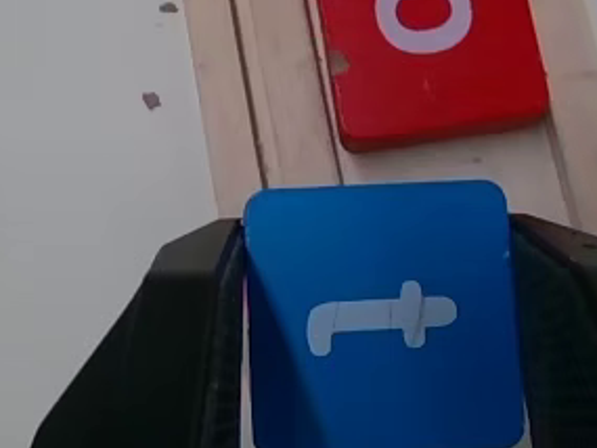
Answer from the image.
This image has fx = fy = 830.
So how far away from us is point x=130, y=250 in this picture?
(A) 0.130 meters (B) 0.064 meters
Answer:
A
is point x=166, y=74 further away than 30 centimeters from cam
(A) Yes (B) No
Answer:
B
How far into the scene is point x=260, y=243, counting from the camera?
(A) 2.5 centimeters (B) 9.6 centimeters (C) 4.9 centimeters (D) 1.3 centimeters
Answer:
B
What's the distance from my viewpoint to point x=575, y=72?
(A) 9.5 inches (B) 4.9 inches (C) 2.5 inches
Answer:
B
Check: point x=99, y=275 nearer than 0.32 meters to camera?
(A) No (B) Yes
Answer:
B
